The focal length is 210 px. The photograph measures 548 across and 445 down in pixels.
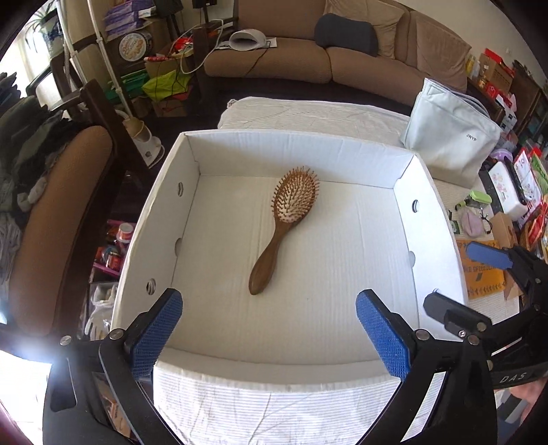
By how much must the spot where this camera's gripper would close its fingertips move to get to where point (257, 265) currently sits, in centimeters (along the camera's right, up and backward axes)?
(-1.6, -1.7, -14.7)

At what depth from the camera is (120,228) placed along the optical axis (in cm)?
63.4

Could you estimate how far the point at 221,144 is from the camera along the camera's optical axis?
0.998ft

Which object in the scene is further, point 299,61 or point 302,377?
point 299,61

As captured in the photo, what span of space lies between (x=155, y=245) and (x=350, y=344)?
0.283m

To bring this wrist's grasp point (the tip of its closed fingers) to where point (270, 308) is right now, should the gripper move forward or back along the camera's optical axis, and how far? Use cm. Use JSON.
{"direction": "forward", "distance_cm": 13.3}

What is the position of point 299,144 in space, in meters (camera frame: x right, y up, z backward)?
(0.045, 0.124, -0.297)

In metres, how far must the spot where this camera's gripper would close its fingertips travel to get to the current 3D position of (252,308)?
0.152

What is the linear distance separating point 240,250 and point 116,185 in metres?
0.661

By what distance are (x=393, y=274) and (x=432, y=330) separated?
4.40 inches

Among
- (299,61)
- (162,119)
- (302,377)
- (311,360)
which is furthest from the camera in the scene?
(162,119)

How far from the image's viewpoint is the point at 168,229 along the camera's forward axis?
26.5 centimetres

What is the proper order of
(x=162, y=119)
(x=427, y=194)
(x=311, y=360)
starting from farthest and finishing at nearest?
(x=162, y=119) > (x=427, y=194) > (x=311, y=360)

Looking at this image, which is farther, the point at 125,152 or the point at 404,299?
the point at 125,152

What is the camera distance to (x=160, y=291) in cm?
24.4

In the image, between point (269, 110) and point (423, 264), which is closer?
point (423, 264)

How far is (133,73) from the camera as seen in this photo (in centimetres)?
90.4

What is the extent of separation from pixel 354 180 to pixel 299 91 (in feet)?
2.542

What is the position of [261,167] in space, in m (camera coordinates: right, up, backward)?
(-0.014, 0.101, -0.346)

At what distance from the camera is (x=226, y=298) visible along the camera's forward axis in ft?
0.881

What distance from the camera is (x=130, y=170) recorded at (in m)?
0.708

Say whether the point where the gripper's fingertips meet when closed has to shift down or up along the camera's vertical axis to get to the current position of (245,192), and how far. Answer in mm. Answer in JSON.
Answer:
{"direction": "up", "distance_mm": 92}

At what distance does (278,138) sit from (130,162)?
0.717 meters

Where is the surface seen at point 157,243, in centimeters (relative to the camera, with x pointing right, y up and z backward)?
(-14.1, -2.0, -23.9)

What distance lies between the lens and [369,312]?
9.1 cm

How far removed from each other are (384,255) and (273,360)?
225mm

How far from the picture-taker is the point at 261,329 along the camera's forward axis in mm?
249
